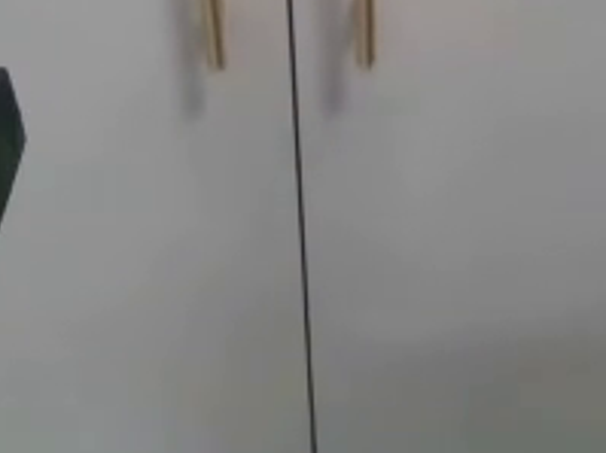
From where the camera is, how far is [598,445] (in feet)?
2.527

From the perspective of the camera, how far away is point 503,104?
0.573m

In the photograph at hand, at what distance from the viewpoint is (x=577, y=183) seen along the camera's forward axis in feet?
1.996

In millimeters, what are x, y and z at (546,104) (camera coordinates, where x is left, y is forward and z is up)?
(-142, 572, 71)

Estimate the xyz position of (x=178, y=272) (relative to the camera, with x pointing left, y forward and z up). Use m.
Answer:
(0.081, 0.659, -0.029)

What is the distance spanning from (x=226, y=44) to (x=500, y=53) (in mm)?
153

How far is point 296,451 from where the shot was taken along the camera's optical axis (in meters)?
0.778

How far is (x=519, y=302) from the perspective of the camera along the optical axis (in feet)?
2.210

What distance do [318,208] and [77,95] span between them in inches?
6.36

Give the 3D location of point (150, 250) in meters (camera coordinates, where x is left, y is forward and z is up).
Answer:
(0.097, 0.646, -0.014)

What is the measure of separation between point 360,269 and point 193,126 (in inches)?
5.99

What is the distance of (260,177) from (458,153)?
0.121 metres

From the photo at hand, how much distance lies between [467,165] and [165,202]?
0.613 feet

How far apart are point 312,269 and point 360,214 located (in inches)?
2.20

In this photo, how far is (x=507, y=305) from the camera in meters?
0.676

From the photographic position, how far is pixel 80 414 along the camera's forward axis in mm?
752

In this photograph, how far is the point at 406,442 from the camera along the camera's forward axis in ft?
2.523

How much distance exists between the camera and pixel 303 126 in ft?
1.915
